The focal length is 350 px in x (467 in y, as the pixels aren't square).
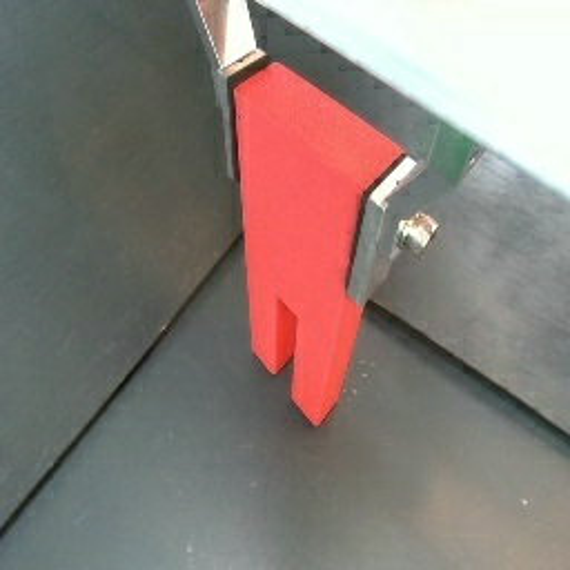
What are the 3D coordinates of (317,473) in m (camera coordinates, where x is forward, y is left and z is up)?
(0.217, -0.024, -0.087)

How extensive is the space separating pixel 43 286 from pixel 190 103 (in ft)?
0.471

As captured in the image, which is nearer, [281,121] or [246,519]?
[281,121]

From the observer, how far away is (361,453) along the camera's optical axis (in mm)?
224

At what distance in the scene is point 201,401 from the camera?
0.780 feet

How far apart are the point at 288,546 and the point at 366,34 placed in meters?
0.197

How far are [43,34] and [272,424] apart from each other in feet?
0.760

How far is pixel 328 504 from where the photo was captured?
210 mm

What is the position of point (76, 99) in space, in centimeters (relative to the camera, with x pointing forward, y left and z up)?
(22.1, 12.9, 9.0)

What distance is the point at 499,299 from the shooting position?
233 mm

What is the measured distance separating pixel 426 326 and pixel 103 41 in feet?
0.878

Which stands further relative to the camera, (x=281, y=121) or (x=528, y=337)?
(x=528, y=337)

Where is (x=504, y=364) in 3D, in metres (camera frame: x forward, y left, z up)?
(0.232, -0.152, -0.039)

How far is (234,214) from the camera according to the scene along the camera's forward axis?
293mm

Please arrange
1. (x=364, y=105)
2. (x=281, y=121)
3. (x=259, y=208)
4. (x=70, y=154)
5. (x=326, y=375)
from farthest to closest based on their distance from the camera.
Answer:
1. (x=364, y=105)
2. (x=70, y=154)
3. (x=326, y=375)
4. (x=259, y=208)
5. (x=281, y=121)

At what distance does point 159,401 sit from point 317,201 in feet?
0.532

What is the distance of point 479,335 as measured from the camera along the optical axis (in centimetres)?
23.8

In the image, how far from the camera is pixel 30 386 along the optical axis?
202 mm

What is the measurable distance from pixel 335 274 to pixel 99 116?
0.599 ft

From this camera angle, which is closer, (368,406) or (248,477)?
(248,477)

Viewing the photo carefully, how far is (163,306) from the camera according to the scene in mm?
253

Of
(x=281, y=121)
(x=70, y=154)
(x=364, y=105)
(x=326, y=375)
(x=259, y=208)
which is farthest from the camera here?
(x=364, y=105)

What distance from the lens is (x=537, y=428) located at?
0.764 feet
